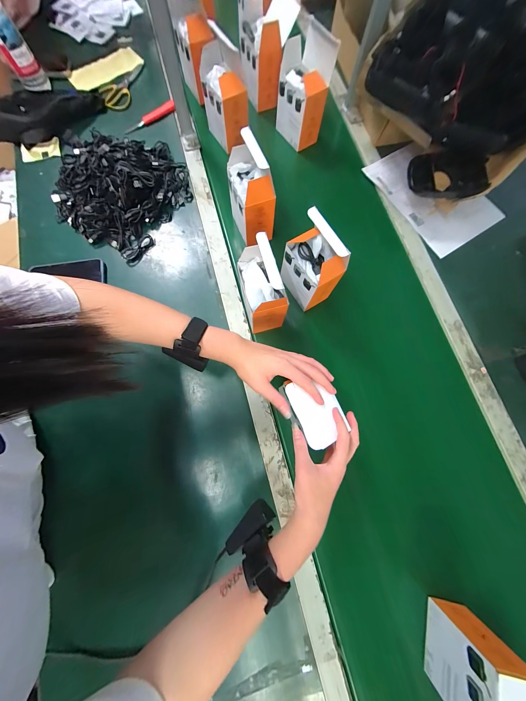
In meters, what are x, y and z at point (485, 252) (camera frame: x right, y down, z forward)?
(0.515, -0.227, 0.533)

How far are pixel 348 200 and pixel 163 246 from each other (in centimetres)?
46.7

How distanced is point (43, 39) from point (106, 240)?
714 millimetres

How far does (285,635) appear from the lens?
1.179ft

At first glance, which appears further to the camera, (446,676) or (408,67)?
(408,67)

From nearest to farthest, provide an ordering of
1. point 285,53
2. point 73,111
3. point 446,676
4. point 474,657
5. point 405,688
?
point 474,657 < point 446,676 < point 405,688 < point 285,53 < point 73,111

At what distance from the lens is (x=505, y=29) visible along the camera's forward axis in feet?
1.51

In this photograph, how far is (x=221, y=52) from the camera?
1.617 feet

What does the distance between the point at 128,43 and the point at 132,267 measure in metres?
0.75

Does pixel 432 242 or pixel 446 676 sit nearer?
pixel 446 676

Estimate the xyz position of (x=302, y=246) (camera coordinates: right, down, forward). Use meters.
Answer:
(0.068, -0.178, 0.394)

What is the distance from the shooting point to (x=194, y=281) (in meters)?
0.50

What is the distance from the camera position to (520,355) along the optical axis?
0.48 meters

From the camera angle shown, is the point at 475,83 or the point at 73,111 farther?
the point at 73,111

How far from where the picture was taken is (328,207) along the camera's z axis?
1.957 ft

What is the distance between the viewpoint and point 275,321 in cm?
43.0

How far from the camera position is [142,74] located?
674mm

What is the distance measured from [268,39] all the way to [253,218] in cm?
44.9

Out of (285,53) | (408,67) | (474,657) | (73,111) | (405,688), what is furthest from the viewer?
(73,111)

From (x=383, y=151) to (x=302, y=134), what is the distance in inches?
8.75

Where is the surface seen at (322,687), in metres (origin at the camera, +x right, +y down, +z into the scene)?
(0.090, 0.505, 0.344)

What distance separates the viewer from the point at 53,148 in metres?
0.57

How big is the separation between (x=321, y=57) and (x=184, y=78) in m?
0.40
